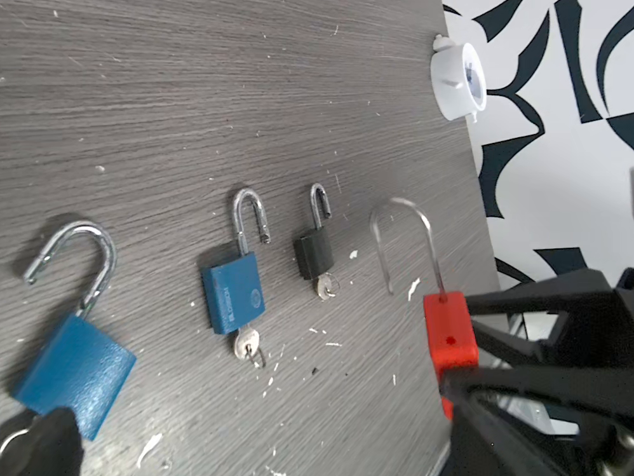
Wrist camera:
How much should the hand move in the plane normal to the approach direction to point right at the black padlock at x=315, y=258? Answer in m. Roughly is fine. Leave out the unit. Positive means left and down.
(-0.04, 0.09)
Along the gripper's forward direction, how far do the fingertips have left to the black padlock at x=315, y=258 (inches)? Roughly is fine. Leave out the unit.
7
